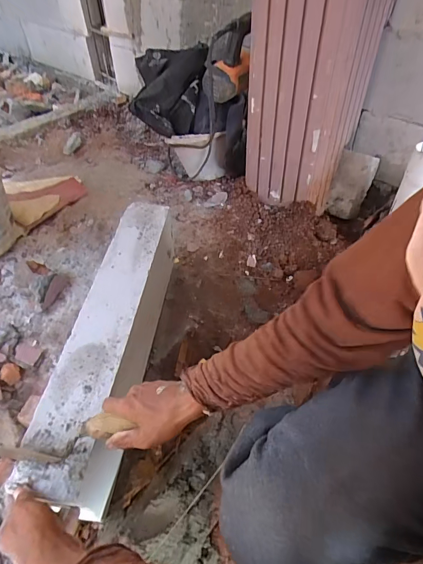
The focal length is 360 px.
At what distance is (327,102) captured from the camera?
0.862 metres

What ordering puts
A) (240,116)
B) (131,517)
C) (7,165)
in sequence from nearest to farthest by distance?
(131,517)
(240,116)
(7,165)

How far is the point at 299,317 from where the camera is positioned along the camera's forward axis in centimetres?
39.3

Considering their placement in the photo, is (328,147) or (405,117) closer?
(328,147)

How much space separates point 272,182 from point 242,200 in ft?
0.359

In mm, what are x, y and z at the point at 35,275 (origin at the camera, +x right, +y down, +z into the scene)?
(-419, -15, 860)

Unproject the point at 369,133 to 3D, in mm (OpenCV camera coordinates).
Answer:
(481, -452, 1105)

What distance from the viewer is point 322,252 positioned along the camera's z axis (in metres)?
1.006

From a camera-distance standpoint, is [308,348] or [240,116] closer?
[308,348]

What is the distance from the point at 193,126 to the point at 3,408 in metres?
0.953

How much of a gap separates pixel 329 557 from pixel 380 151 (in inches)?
44.65

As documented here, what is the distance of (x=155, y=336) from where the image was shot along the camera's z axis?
84.6cm

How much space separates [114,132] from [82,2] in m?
0.582

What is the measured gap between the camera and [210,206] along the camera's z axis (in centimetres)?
113.2

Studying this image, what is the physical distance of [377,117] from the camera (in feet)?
3.514

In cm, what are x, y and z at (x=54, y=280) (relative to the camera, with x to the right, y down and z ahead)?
(-39.3, -0.4, 90.5)

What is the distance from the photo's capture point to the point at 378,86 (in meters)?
1.001

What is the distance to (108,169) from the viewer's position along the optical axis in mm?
1350

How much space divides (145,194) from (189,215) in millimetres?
211

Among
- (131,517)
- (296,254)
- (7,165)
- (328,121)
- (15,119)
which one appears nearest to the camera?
(131,517)

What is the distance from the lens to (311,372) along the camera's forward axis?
1.325 ft

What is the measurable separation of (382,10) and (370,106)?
283 millimetres

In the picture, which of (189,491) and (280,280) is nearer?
(189,491)
